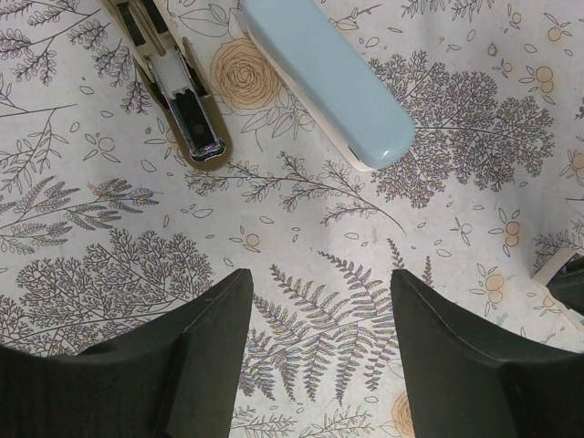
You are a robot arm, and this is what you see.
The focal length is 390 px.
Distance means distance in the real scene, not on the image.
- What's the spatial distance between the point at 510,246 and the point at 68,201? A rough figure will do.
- 10 in
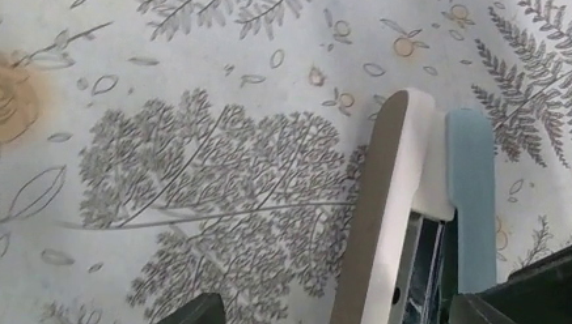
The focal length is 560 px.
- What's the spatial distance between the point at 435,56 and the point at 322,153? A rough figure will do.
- 3 in
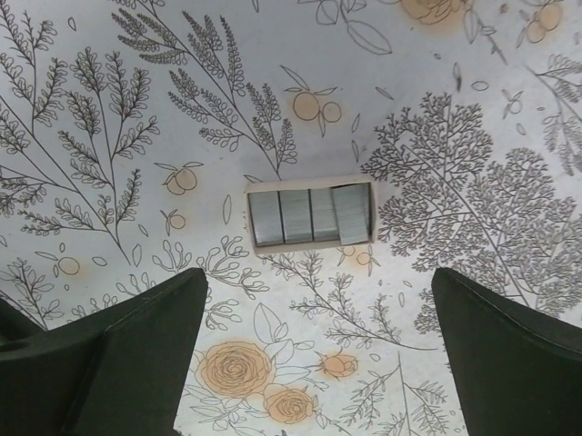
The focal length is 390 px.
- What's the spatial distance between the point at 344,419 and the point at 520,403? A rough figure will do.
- 7 in
